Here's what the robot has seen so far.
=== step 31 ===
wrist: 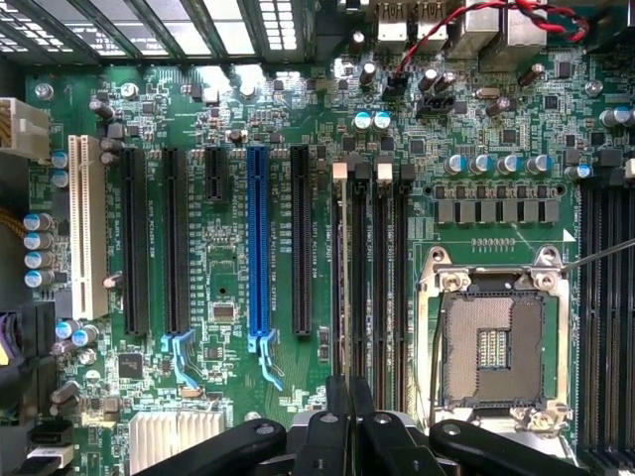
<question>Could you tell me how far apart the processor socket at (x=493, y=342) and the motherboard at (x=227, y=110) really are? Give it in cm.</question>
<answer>18 centimetres</answer>
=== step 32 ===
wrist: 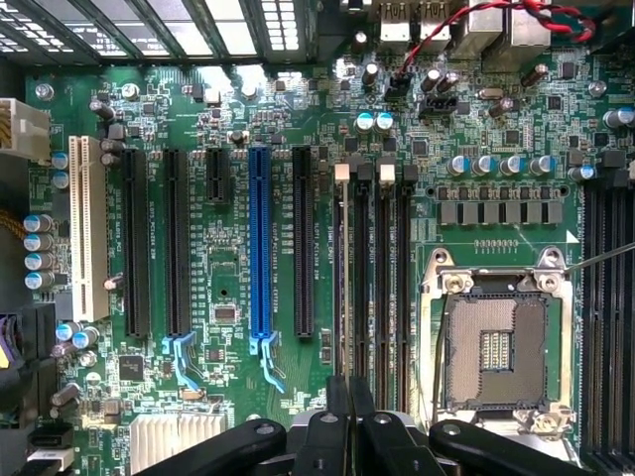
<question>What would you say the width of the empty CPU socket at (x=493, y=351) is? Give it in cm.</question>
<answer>5 centimetres</answer>
